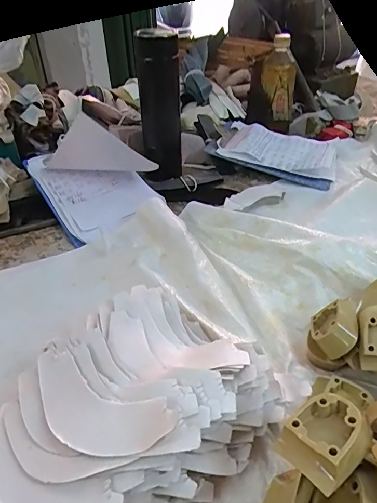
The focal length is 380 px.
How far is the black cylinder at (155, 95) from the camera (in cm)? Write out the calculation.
Endpoints: (155, 27), (160, 181)
Actual size ~ 24.1 cm
Size in the image = sqrt((160 - 155)**2 + (181 - 27)**2) = 154 px
Distance = focal length * actual size / size in the image = 380 * 24.1 / 154 = 59.5 cm
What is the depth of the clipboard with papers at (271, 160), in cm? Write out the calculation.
Endpoints: (206, 145), (335, 178)
Actual size ~ 24.0 cm
Size in the image = sqrt((335 - 206)**2 + (178 - 145)**2) = 133 px
Distance = focal length * actual size / size in the image = 380 * 24.0 / 133 = 68.6 cm
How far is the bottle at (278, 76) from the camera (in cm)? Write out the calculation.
Endpoints: (278, 34), (278, 120)
Actual size ~ 17.5 cm
Size in the image = 120 - 34 = 86 px
Distance = focal length * actual size / size in the image = 380 * 17.5 / 86 = 77.3 cm
